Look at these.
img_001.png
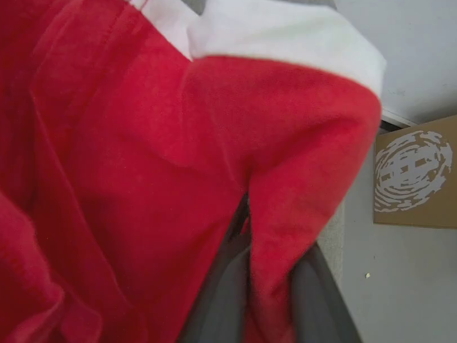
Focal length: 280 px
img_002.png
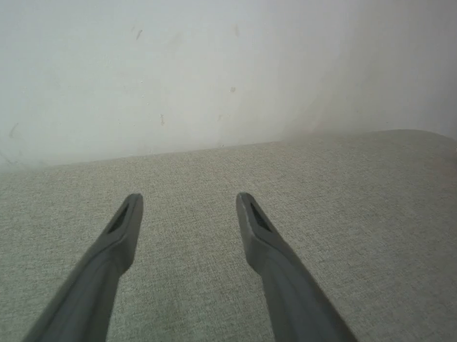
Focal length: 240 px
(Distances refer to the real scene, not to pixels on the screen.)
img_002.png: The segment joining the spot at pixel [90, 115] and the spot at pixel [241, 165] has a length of 25.6 centimetres.
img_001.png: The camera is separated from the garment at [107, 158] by 15.4 centimetres.
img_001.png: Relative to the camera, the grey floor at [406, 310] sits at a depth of 69.4 centimetres.
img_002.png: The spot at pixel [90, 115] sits 35.3 centimetres from the camera.
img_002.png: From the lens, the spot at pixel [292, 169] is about 28.3 centimetres away.
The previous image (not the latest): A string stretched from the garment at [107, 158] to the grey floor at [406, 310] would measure 87.2 centimetres.
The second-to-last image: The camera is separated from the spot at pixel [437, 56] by 42.3 centimetres.
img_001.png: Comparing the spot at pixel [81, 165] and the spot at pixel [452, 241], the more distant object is the spot at pixel [452, 241].
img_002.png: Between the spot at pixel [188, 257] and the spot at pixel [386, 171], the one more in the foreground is the spot at pixel [188, 257].
